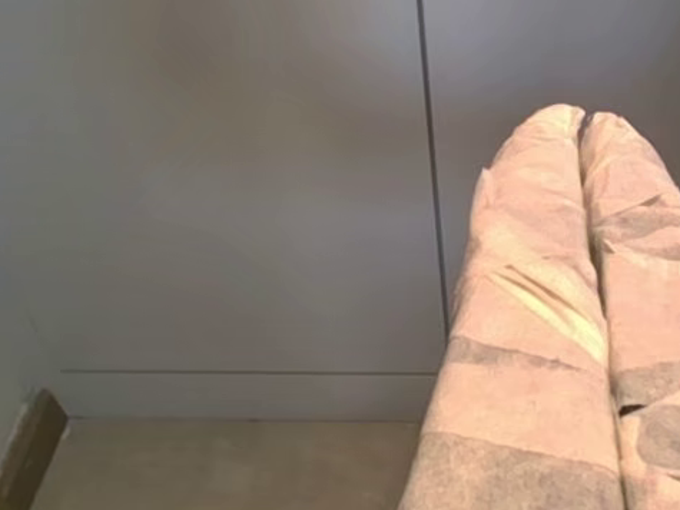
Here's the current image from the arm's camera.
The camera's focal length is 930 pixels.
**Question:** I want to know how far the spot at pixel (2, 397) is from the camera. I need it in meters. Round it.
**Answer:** 1.09 m

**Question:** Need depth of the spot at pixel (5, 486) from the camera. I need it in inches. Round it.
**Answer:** 43 in

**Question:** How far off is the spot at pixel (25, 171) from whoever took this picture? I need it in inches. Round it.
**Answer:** 35 in

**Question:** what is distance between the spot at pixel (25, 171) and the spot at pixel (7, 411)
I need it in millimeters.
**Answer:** 329 mm

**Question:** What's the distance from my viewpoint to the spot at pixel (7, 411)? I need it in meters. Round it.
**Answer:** 1.10 m

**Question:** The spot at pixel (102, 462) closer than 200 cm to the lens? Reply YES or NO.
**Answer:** YES

